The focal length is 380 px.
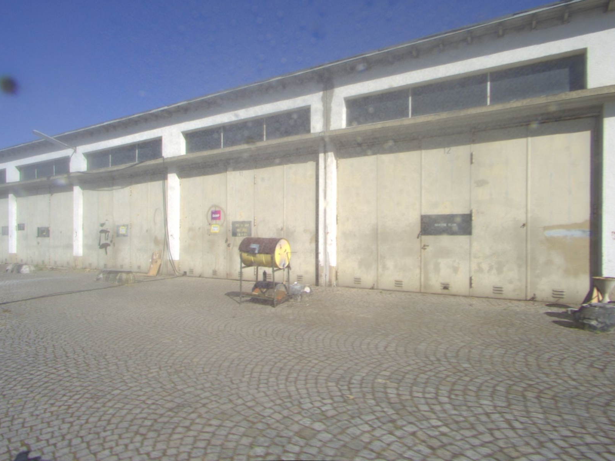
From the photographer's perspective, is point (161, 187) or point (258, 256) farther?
point (161, 187)

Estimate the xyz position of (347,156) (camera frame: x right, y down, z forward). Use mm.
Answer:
(1041, -1878, 9983)

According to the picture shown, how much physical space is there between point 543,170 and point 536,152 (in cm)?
38

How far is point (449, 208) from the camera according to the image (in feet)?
28.7

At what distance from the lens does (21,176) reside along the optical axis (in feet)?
62.0

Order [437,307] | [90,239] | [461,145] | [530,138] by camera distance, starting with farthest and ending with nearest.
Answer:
[90,239] → [461,145] → [530,138] → [437,307]

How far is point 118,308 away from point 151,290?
2.42 meters

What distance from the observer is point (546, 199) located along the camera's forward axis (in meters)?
7.85

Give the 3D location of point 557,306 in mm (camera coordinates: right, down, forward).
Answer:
(4858, 1428, 7511)

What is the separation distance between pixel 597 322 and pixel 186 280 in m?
10.2

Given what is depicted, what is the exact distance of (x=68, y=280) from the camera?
1159 cm

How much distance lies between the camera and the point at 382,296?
29.2ft

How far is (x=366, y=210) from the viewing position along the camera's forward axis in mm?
9703

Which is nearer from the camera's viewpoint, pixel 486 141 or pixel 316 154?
pixel 486 141

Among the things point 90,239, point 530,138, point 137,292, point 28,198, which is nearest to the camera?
point 530,138

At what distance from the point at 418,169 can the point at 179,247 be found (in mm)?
8381

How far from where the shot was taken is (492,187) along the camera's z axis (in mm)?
8308

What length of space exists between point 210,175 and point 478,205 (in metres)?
8.08

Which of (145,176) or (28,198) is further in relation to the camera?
(28,198)

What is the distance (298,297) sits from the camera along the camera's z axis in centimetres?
780

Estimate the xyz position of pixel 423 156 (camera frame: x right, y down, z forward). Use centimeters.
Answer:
(272, -168, 902)

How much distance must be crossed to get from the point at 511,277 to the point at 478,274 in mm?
634

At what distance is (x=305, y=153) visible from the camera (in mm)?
10582
